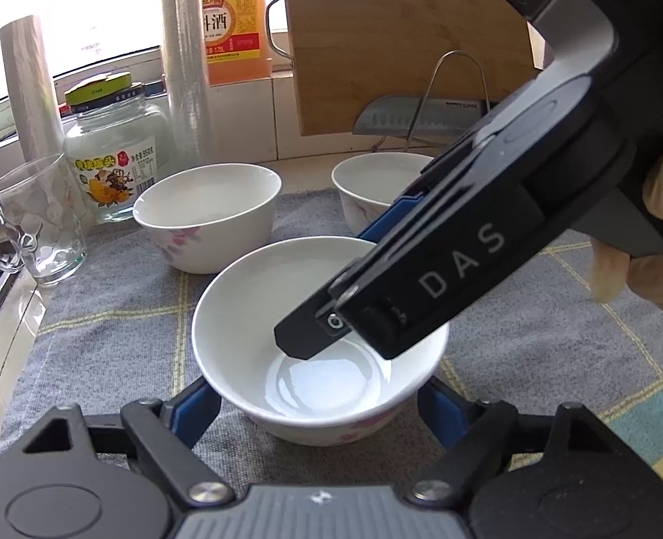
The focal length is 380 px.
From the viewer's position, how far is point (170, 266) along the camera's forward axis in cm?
27.9

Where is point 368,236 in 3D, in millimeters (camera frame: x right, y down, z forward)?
(19, -17, 198)

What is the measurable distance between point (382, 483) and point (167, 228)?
0.189 meters

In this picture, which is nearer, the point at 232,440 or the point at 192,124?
the point at 232,440

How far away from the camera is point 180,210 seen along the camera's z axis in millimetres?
299

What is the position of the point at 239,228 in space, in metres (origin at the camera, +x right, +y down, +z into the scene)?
(-0.059, -0.027, 0.242)

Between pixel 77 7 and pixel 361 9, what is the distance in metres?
0.449

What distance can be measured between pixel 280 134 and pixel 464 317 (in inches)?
13.33

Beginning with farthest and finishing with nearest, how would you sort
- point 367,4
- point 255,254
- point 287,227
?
1. point 367,4
2. point 287,227
3. point 255,254

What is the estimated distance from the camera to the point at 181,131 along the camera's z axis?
0.365 meters

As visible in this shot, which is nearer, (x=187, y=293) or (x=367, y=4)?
(x=187, y=293)

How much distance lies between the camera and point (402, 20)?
1.224 feet

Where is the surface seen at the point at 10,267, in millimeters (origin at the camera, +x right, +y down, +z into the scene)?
(-293, -5, 257)

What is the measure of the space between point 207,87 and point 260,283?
0.284m

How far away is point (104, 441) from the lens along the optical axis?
79mm

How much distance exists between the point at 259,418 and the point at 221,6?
17.48 inches

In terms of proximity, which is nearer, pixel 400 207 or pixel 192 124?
pixel 400 207

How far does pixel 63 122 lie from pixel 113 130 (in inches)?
3.56

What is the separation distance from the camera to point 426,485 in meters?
0.060

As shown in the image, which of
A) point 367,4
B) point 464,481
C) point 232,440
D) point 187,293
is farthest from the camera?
point 367,4

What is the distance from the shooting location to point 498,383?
0.191 m

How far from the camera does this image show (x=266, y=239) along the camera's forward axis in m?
0.284

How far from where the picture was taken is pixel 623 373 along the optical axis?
0.614 feet
